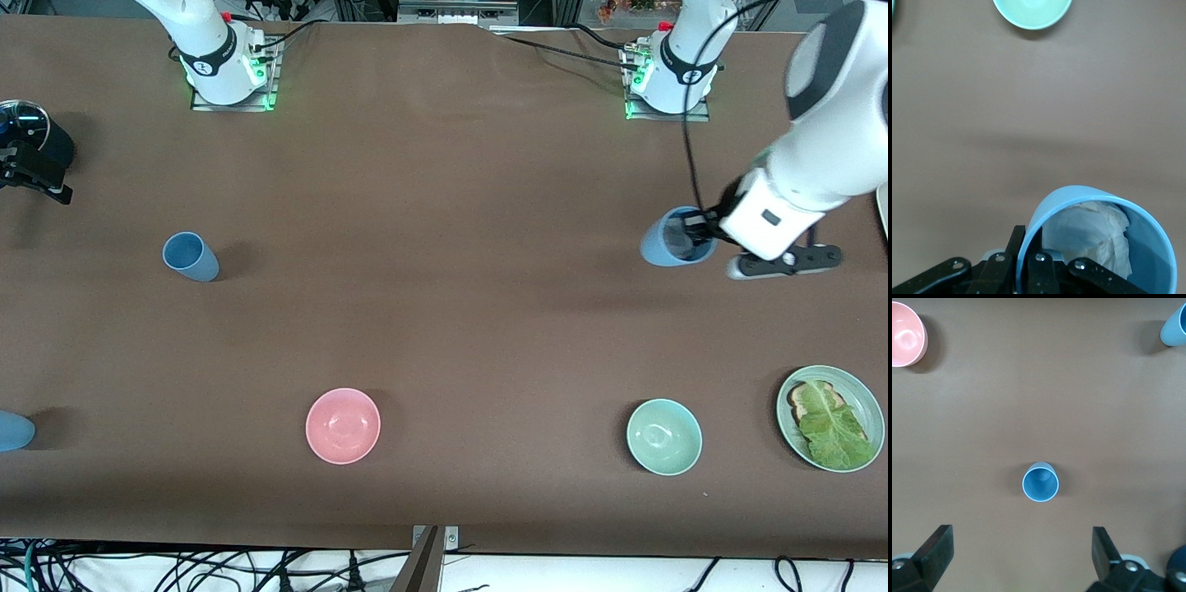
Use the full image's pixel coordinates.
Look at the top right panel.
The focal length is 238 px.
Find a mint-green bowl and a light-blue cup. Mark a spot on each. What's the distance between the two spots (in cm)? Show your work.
Mint-green bowl: pixel (1032, 12), depth ≈ 41.9 cm
Light-blue cup: pixel (1150, 235), depth ≈ 13.8 cm
Offset across the image ≈ 30.5 cm
Depth offset = 41.9 - 13.8 = 28.1 cm
Total distance = sqrt(offset across the image^2 + depth offset^2) = sqrt(30.5^2 + 28.1^2) = 41.5 cm
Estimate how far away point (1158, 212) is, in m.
0.537
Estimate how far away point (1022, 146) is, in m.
0.493
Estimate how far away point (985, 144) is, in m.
0.491
